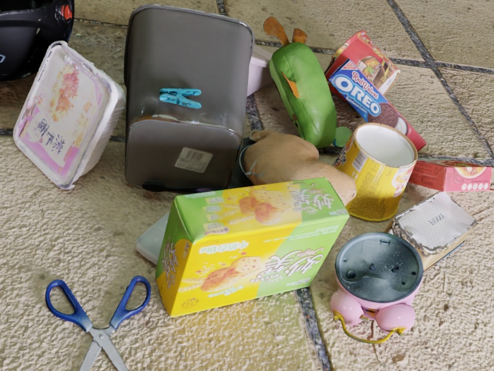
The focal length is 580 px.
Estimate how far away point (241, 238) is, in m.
0.692
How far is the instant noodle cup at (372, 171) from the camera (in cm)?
95.0
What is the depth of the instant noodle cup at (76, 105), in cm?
81.2
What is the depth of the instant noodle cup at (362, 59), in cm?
113.9
